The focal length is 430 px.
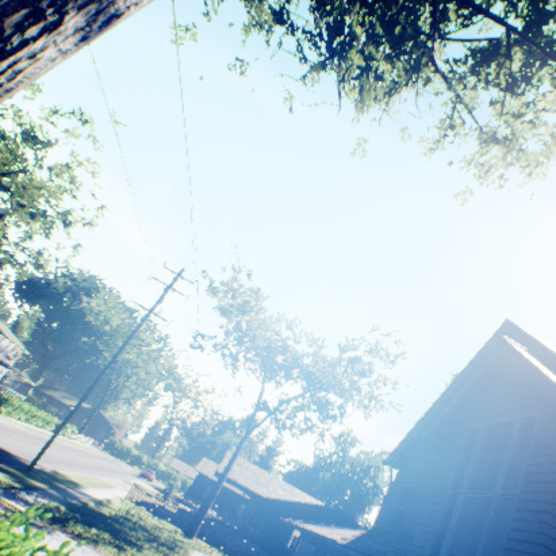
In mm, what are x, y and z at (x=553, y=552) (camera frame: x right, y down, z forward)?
(4191, 4173, 5618)

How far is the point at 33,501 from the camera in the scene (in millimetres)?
14577

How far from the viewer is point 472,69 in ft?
34.9

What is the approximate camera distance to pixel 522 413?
26.2ft

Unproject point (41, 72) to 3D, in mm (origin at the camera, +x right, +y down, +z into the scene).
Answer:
(-1372, -1179, 2957)

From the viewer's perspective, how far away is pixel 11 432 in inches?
1291

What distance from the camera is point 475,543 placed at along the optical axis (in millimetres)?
14047

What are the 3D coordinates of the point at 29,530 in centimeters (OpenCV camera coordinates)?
(-153, 160, 271)

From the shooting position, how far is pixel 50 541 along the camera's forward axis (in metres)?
11.5

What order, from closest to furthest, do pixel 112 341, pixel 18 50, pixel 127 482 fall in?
pixel 18 50, pixel 127 482, pixel 112 341

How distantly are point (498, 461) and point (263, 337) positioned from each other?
20.0 metres

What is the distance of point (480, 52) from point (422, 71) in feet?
6.16

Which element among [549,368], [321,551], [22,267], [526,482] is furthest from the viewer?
[22,267]

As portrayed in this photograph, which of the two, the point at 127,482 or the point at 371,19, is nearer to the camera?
the point at 371,19

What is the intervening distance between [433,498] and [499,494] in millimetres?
2400

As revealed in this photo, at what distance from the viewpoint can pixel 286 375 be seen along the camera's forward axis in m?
33.4

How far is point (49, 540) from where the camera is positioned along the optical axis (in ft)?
38.0

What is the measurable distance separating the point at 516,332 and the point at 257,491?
27837 mm

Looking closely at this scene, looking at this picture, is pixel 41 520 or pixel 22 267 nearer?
pixel 41 520

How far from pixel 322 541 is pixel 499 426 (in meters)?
11.8

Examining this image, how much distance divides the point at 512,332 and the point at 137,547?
15383mm

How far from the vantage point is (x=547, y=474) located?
638 centimetres

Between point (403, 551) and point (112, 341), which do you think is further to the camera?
point (112, 341)
